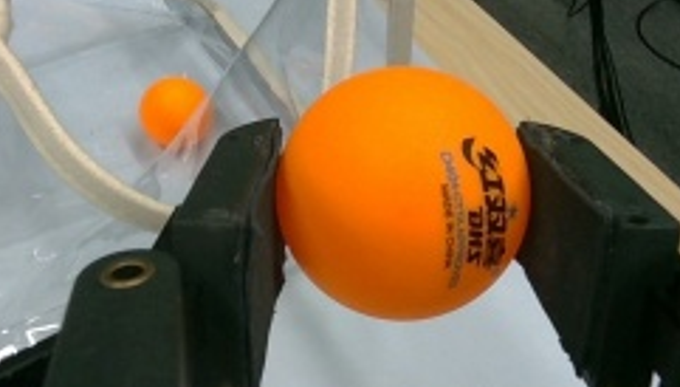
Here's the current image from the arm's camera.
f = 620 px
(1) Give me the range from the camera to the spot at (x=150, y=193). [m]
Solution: 0.337 meters or so.
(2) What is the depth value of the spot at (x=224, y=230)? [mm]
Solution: The depth is 70 millimeters.
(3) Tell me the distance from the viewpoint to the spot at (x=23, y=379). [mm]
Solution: That's 67 millimeters.
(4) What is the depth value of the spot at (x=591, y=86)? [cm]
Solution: Its depth is about 136.4 centimeters.
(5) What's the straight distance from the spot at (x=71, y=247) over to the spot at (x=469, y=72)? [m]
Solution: It comes to 0.300 meters.
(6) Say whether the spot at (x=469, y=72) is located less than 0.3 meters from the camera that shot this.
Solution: No
